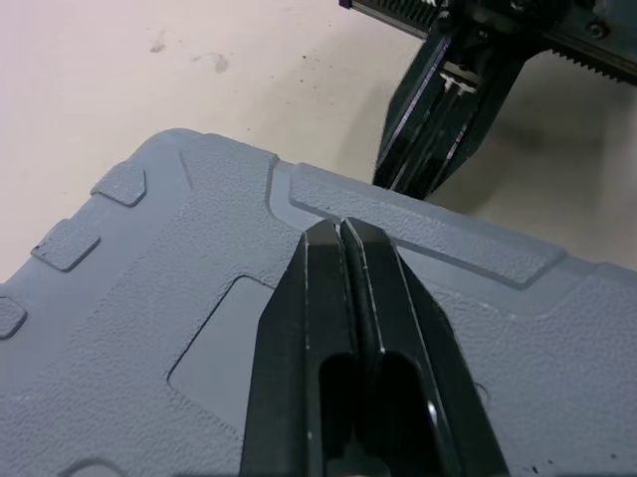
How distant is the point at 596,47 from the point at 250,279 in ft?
0.421

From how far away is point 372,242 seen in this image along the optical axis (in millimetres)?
78

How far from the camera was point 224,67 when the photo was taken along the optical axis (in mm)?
217

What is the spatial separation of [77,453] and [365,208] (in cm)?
8.6

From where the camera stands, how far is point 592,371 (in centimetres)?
8.0

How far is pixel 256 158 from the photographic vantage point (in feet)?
0.394

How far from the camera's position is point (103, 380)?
84mm

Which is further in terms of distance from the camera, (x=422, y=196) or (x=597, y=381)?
(x=422, y=196)

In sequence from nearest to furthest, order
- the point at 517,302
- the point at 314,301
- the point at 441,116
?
the point at 314,301 < the point at 517,302 < the point at 441,116

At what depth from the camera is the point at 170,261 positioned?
10.2cm

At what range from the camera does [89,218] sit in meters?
0.113

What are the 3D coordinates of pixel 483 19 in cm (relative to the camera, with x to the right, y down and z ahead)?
(5.5, -7.4, 13.0)

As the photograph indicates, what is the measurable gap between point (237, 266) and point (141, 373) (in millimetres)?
32

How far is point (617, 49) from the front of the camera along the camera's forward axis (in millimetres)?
119

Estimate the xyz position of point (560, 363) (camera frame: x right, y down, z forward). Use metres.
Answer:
(0.051, 0.026, 0.081)

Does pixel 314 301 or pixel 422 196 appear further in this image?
pixel 422 196

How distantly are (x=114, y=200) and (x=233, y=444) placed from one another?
0.260 feet
